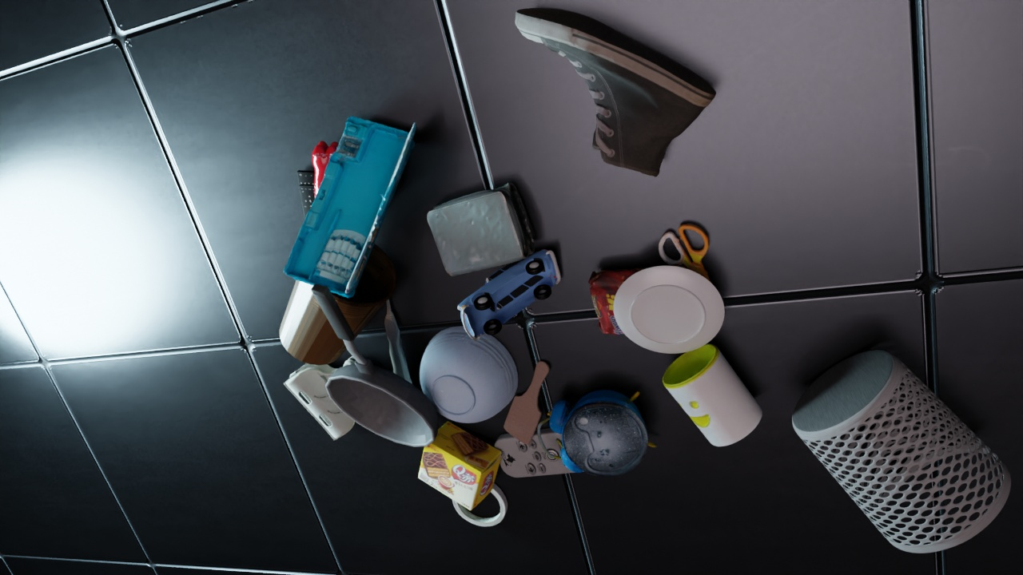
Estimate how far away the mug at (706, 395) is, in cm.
94.1
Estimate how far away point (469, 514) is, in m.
1.19
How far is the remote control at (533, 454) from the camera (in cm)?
110.8
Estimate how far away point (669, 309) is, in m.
0.90
